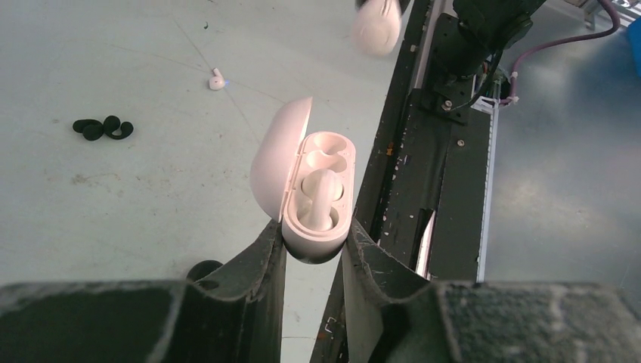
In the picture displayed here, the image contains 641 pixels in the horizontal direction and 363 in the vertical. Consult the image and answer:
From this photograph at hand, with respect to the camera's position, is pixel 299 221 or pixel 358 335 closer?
pixel 358 335

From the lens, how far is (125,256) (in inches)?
11.58

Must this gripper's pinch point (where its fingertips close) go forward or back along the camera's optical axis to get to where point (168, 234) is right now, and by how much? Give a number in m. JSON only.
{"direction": "forward", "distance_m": 0.160}

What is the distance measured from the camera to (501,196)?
0.409 meters

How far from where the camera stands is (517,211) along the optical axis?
0.406m

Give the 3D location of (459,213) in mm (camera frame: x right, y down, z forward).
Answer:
(163, 37, 385)

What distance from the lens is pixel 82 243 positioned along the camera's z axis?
0.291 meters

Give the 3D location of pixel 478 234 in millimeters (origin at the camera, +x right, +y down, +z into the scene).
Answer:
(183, 61, 380)

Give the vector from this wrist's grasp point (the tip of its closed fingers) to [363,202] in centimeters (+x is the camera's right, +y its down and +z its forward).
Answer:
(4.9, 0.5, 22.4)

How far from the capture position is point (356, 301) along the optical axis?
0.090 meters

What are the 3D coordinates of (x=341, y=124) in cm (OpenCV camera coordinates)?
(2.3, -7.1, 40.1)

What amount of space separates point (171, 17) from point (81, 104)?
0.517ft

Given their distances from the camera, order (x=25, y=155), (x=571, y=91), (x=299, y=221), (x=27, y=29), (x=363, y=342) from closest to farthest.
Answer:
(x=363, y=342)
(x=299, y=221)
(x=25, y=155)
(x=27, y=29)
(x=571, y=91)

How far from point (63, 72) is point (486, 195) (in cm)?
50.6

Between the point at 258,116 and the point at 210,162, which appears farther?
the point at 258,116

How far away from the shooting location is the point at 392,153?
0.411 m

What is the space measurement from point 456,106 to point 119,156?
411 mm

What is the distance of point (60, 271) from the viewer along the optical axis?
0.914ft

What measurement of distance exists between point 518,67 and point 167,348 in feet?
2.018

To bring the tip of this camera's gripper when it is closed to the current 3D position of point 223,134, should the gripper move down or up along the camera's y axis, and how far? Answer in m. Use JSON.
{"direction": "up", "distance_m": 0.071}

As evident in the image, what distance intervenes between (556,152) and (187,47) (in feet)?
1.703

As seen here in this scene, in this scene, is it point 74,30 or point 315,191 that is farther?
point 74,30

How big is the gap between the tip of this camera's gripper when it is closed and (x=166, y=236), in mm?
219

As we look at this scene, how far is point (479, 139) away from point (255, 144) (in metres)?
0.295

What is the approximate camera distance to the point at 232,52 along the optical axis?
1.337 ft

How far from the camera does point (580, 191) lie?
44.2 cm

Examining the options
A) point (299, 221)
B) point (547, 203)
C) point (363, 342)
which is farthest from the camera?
point (547, 203)
